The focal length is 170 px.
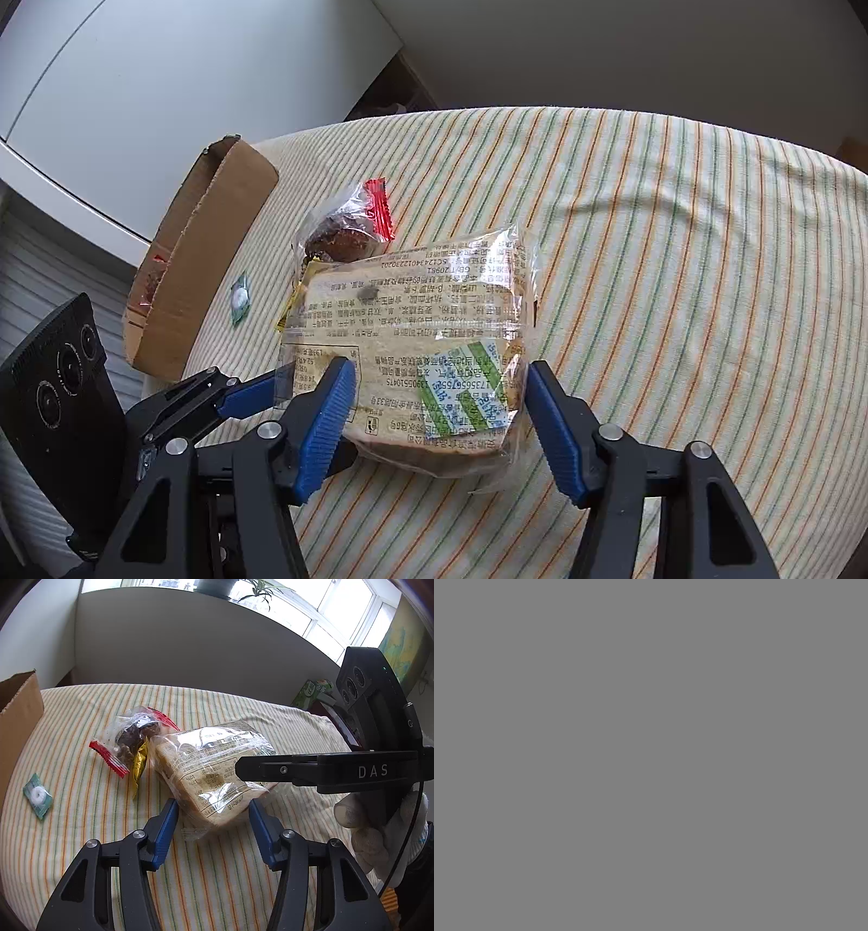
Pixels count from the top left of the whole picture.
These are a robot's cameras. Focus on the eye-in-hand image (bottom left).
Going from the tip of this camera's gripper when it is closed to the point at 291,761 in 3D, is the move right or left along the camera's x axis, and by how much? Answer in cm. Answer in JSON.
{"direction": "right", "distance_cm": 5.0}

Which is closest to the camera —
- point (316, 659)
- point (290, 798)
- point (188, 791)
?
point (188, 791)

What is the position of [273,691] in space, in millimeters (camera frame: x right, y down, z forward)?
(302, -346, 764)

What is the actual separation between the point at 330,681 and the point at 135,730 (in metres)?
1.067

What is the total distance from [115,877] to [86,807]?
6.0 cm

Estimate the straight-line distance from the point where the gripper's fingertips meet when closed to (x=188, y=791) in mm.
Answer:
35

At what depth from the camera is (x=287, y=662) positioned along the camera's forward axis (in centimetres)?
63.1

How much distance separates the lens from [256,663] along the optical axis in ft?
2.039

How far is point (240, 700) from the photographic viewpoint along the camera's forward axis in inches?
10.63

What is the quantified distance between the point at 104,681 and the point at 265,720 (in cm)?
65.5

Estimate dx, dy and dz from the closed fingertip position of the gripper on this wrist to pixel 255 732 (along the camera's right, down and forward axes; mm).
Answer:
(42, -62, 32)

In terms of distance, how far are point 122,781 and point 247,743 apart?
0.116 m

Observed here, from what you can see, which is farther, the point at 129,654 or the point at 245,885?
the point at 129,654

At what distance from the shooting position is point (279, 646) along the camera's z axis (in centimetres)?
56.5

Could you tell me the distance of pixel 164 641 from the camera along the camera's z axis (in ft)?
1.557

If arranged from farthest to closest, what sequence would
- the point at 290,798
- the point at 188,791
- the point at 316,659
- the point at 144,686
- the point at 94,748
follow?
the point at 316,659 > the point at 144,686 > the point at 290,798 > the point at 94,748 > the point at 188,791

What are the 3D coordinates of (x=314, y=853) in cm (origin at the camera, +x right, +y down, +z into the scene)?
(4.8, 4.6, 6.0)

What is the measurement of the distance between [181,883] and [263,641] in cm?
76.0

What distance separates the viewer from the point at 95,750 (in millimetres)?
127

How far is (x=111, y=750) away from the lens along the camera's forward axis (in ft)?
0.420

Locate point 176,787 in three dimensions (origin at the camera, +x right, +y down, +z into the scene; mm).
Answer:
(-25, 19, 108)

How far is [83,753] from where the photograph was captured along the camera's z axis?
0.128m

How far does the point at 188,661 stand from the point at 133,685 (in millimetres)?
448

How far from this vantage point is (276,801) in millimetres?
169

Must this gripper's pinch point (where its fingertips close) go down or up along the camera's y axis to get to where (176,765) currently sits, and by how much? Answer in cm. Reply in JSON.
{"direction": "up", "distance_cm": 3.0}

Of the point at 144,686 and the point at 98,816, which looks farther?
the point at 144,686

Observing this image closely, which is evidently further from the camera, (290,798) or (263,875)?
(290,798)
